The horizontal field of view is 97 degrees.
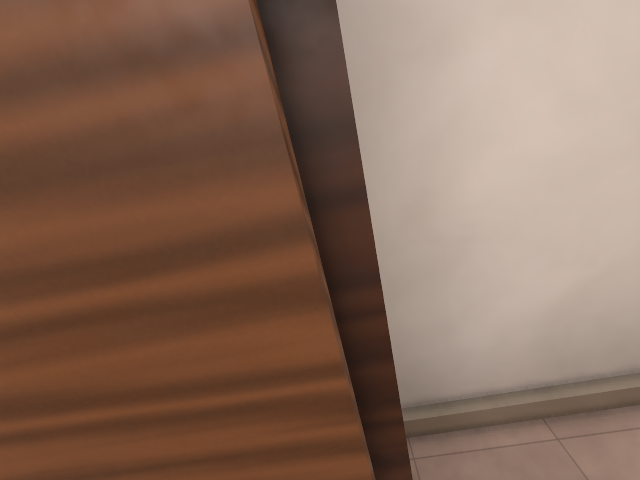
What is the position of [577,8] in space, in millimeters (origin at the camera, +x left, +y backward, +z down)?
(-443, -488, -398)

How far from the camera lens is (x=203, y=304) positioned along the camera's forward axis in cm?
18.1

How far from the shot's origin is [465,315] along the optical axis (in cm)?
74.6

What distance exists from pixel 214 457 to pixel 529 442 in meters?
0.96

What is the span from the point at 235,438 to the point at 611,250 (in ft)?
2.91

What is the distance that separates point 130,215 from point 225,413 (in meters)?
0.17

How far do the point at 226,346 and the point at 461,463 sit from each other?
93.2 cm

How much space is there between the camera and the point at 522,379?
839 mm

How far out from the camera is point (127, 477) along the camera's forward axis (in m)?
0.26

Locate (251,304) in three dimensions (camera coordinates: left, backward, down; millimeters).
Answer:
(44, -181, 41)

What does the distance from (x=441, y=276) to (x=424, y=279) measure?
41 millimetres

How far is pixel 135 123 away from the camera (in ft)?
0.45

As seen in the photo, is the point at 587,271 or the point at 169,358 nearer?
the point at 169,358

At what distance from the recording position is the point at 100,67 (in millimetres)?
129

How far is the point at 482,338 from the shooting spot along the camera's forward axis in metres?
0.78

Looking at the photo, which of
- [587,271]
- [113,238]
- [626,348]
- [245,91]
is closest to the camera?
[245,91]

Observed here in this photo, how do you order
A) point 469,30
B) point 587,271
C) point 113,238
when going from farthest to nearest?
point 587,271 → point 469,30 → point 113,238

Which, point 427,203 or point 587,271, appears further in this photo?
point 587,271

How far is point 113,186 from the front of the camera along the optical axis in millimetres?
151

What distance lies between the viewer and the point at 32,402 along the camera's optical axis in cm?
21.6

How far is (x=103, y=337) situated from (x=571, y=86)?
2.600 ft

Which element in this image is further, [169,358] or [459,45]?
[459,45]

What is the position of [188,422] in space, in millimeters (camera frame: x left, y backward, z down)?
(104, -226, 145)
